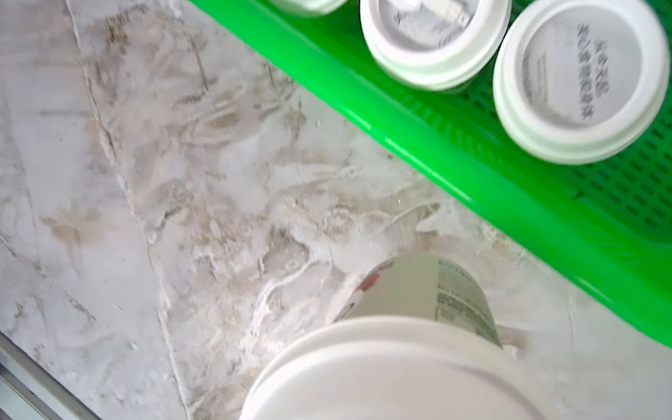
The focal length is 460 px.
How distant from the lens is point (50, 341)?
1.322 ft

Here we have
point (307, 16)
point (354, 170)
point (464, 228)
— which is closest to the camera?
point (307, 16)

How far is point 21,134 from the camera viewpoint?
0.428 metres

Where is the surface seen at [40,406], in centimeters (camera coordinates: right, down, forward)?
(-23.6, 15.1, 40.5)

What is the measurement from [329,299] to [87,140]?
233 millimetres

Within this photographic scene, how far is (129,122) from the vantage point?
15.24 inches

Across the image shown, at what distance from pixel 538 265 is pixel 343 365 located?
22.2 cm

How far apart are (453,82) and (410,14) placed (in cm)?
3.7

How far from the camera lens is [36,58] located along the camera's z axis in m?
0.427

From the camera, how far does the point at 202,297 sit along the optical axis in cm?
35.2

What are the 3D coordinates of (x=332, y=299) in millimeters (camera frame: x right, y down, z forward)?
(0, 57, 313)

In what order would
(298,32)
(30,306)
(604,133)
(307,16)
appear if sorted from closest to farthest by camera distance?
1. (604,133)
2. (298,32)
3. (307,16)
4. (30,306)

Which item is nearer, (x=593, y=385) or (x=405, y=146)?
(x=405, y=146)

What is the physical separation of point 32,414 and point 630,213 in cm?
46.8

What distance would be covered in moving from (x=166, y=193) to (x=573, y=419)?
0.316m

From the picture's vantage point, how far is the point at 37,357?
1.336 feet

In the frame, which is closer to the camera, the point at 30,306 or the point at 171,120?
the point at 171,120

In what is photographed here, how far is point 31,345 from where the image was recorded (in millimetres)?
410

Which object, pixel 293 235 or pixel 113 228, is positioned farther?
pixel 113 228

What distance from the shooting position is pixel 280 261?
0.330m

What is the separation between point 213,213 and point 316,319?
0.106m

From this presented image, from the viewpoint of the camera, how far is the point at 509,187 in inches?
7.28

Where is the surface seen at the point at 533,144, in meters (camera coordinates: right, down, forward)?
(0.089, -0.027, 0.199)
